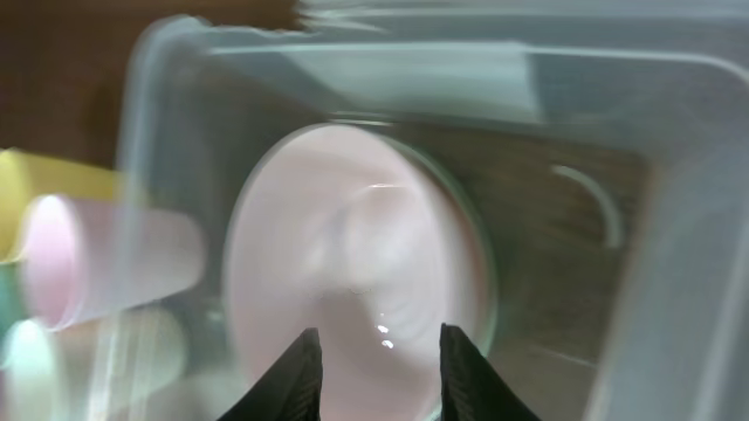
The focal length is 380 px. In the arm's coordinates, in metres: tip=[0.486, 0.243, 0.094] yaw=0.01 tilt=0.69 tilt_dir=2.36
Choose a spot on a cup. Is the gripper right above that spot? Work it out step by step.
Cup: pixel (78, 290)
Spot straight below the gripper: (474, 292)
Gap right in the image ~ -0.194 m
Gap up in the image ~ -0.005 m
Image right, in the arm's axes = (cos(yaw), sin(yaw)) = (cos(0.01), sin(0.01)) = (1.000, 0.010)
Image up, in the arm's axes = (-sin(yaw), cos(yaw)) = (-0.010, 1.000)
Move = gap right * image right + gap up * image up = -0.194 * (1.000, 0.010) + (-0.005) * (-0.010, 1.000) = (-0.194, -0.007) m
New position = tip + move = (0.486, 0.243) + (-0.194, -0.007) = (0.292, 0.236) m
Distance to move = sqrt((-0.194)**2 + (-0.007)**2) = 0.194 m
Lined up (within 0.02 m)? 0.194 >= 0.02, so no
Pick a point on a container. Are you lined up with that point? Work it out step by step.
Container: pixel (604, 85)
Spot straight below the gripper: (474, 292)
Gap right in the image ~ 0.054 m
Gap up in the image ~ 0.088 m
Image right, in the arm's axes = (cos(yaw), sin(yaw)) = (cos(0.01), sin(0.01)) = (1.000, 0.010)
Image up, in the arm's axes = (-sin(yaw), cos(yaw)) = (-0.010, 1.000)
Move = gap right * image right + gap up * image up = 0.054 * (1.000, 0.010) + 0.088 * (-0.010, 1.000) = (0.053, 0.089) m
New position = tip + move = (0.486, 0.243) + (0.053, 0.089) = (0.539, 0.332) m
Distance to move = sqrt(0.053**2 + 0.089**2) = 0.104 m
Lined up (within 0.02 m)? 0.104 >= 0.02, so no
